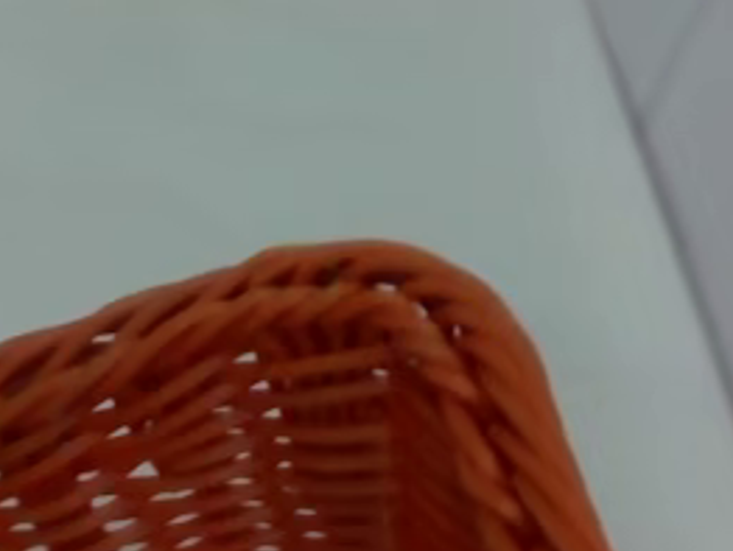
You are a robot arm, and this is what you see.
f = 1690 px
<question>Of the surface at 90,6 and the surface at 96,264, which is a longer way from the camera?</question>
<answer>the surface at 90,6</answer>
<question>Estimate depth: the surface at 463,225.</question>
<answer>20.5 in</answer>
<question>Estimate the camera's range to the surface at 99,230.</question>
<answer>18.3 in</answer>
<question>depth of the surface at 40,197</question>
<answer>18.4 in</answer>
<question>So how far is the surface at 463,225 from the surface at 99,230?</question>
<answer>4.6 in</answer>
